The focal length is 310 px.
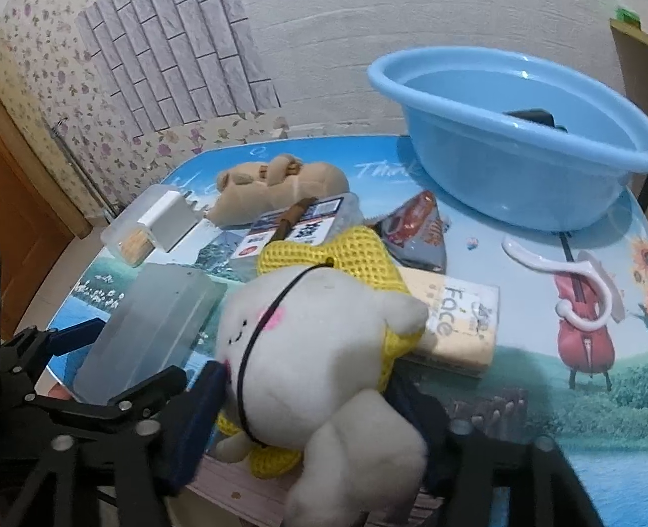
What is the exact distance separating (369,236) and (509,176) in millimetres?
101

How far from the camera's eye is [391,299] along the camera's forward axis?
10.6cm

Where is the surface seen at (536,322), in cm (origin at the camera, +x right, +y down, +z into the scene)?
(12.3, 3.1, 14.4)

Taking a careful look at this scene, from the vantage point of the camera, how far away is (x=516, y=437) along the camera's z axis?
10.8cm

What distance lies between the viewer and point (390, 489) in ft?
0.201

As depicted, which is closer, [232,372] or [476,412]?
[232,372]

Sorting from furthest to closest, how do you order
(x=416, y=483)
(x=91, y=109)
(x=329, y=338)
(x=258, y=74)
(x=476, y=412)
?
(x=91, y=109) → (x=258, y=74) → (x=476, y=412) → (x=329, y=338) → (x=416, y=483)

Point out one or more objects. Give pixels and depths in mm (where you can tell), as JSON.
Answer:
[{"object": "snack packet", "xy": [418, 231], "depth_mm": 174}, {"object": "white plush toy", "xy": [307, 348], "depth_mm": 93}, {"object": "white hook", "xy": [603, 291]}, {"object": "blue basin", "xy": [519, 145]}]

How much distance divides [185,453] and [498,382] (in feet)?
0.462

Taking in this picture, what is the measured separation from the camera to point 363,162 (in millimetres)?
288

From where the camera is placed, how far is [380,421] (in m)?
0.076

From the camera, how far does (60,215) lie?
143.2cm

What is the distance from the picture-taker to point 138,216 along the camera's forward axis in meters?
0.268

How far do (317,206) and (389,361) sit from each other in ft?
0.359

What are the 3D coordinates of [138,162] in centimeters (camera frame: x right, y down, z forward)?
(-75.9, -43.5, 107.4)

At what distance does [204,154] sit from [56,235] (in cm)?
189.7

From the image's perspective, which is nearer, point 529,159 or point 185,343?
point 529,159

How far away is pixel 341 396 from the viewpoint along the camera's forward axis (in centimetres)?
8.8
